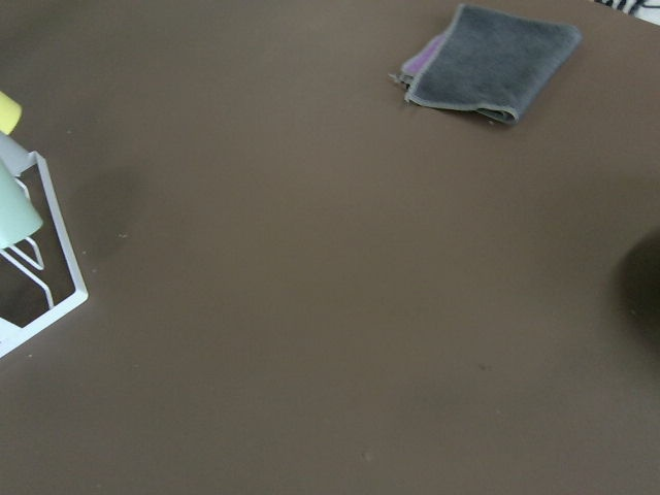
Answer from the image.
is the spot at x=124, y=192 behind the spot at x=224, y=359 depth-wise Yes.
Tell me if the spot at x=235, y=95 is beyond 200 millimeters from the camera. Yes.
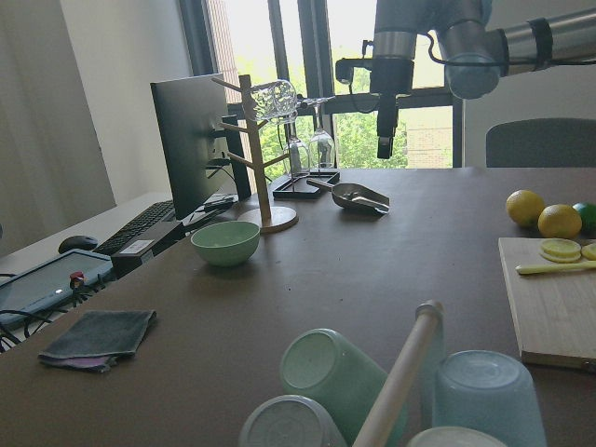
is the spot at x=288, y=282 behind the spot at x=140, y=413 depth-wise Yes.
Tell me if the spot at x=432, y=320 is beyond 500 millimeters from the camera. No.
